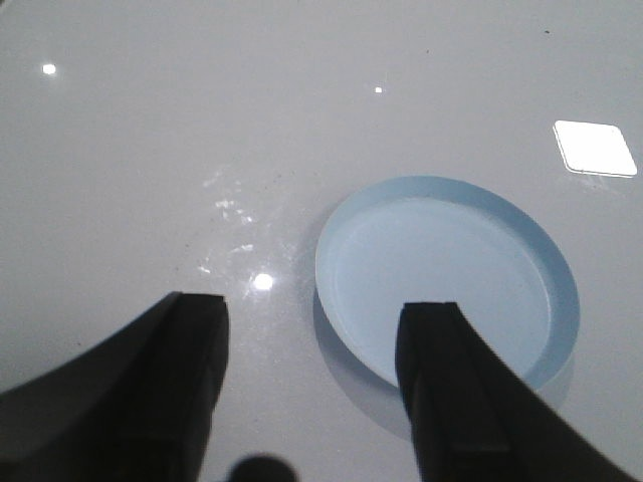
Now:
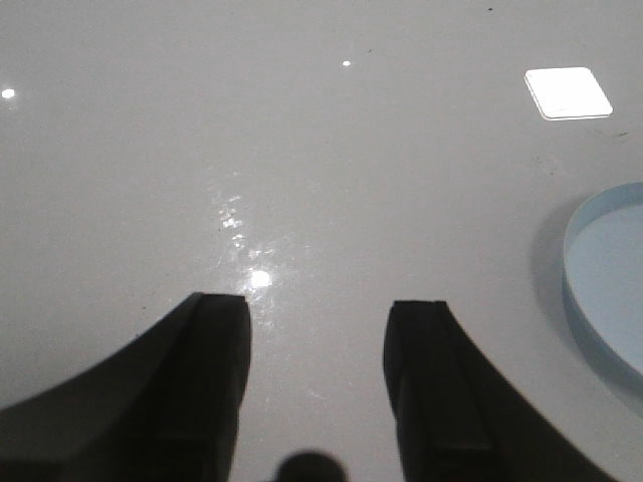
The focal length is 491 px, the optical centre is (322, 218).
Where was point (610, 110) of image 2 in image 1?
[634, 172]
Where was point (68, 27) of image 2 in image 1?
out of view
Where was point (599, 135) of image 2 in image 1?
[620, 190]
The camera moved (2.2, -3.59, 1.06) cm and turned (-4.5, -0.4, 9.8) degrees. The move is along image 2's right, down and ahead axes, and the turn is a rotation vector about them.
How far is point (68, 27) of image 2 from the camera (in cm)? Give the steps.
Same point in image 1: out of view, so can't triangulate
Estimated depth ≈ 56.1 cm
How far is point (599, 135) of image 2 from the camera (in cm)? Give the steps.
Same point in image 1: (620, 190)
Lens distortion: small
With the camera's turn undone = (620, 190) rotated by (4.5, 0.4, -9.8) degrees = (616, 99)
Parallax in y = 99 - 135 = -36 px
Pixels from centre = 99 - 218 = -119 px
Depth = (focal length × move down - pixels from centre × move ahead) / parallax = (491 × (-3.59) - (-119) × 1.06) / (-36) = (-1762.69 - (-126.14)) / (-36) = -1636.55 / (-36) = 45.5 cm
